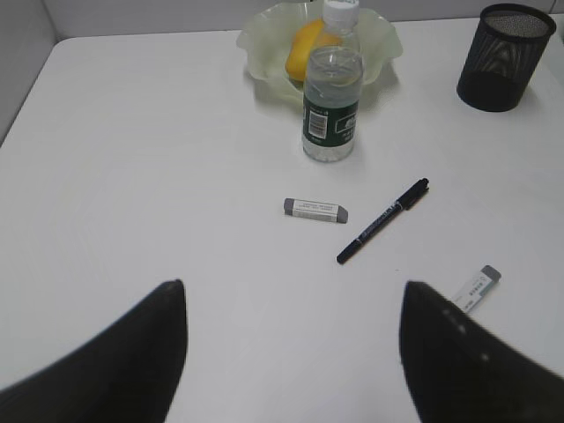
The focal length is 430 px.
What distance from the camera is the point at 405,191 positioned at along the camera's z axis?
463mm

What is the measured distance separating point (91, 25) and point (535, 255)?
0.66 metres

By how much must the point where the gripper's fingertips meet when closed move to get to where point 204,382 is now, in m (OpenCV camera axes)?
(-0.063, 0.109, 0.218)

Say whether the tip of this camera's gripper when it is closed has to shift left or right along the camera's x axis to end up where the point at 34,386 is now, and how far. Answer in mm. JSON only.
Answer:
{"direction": "left", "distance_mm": 43}

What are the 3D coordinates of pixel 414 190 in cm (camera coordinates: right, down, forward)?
(13.7, -0.5, 45.1)

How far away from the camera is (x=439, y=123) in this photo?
0.53 meters

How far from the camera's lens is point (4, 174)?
0.49 meters

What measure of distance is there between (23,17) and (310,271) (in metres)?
0.51

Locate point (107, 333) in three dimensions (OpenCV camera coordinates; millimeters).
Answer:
(-36, 28, 90)

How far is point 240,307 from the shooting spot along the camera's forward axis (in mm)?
378

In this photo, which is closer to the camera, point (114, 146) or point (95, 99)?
point (114, 146)

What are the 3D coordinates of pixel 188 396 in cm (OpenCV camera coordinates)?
(-7.1, 15.2, 33.2)

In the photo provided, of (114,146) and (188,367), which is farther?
(114,146)

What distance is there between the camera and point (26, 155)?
509 millimetres

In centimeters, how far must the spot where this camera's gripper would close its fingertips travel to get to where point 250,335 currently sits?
25.7

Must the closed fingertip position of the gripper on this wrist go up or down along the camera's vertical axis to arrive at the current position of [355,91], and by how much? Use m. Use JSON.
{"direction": "up", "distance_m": 0.138}

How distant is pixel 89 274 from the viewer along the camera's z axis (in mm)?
403

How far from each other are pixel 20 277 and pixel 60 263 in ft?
0.11

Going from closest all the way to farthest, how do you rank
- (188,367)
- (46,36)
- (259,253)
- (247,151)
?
(188,367)
(259,253)
(247,151)
(46,36)

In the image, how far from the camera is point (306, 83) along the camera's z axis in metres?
0.44

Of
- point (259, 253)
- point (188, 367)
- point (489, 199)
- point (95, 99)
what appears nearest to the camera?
point (188, 367)

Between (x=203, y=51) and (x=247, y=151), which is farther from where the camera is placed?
(x=203, y=51)

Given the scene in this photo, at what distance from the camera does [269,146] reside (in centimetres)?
51.2

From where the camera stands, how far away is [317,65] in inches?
16.26

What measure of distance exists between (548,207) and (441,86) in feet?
0.71

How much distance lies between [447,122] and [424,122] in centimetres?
2.8

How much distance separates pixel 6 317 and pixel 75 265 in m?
0.07
